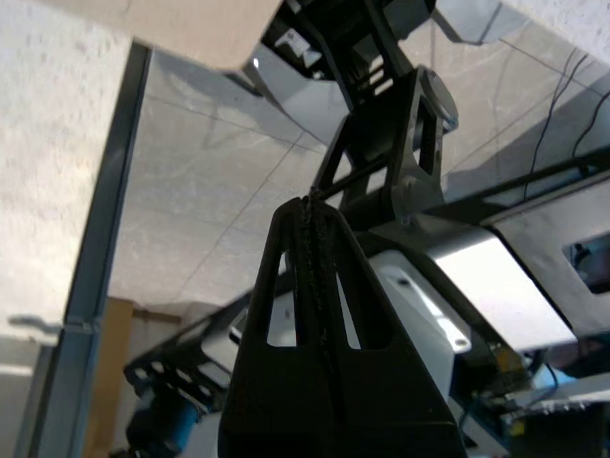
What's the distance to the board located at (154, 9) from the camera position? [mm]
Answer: approx. 198 mm
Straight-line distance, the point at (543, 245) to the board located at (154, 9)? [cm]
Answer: approx. 30.0 cm
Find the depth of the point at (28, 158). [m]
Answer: approx. 0.274 m
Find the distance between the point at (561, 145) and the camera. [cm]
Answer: approx. 150.7 cm
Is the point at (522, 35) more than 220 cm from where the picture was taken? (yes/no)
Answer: no
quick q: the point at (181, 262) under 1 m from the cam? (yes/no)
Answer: no
